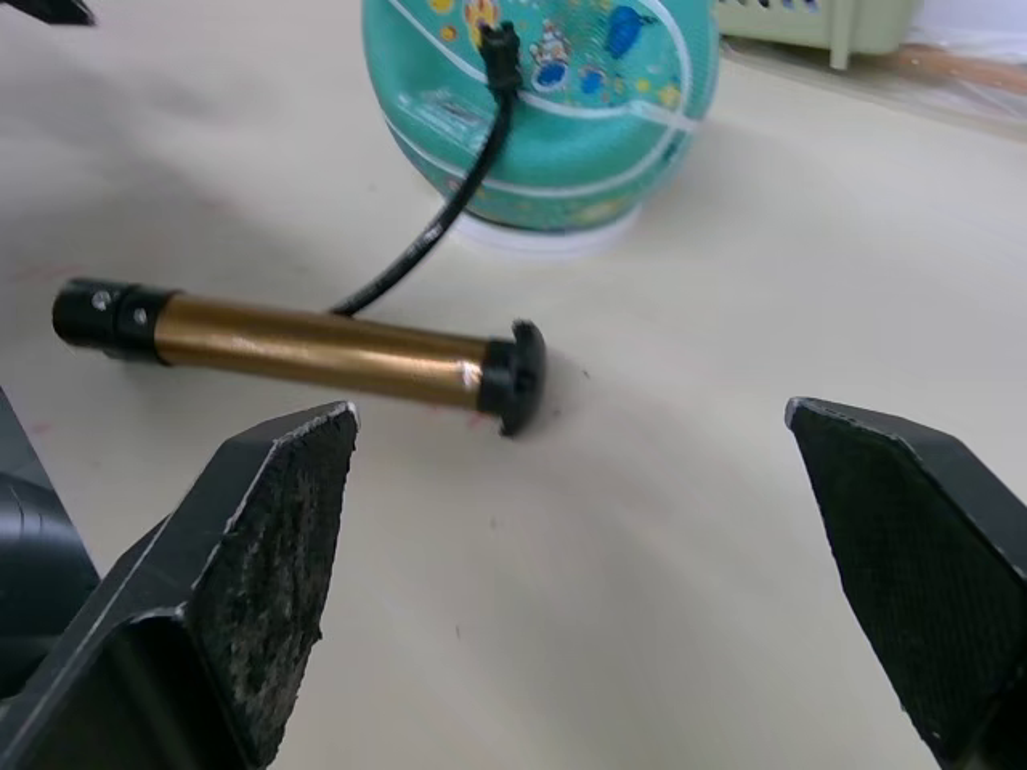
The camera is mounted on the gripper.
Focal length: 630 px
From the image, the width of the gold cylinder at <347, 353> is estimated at 28 mm.
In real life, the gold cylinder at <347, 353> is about 130 mm long.
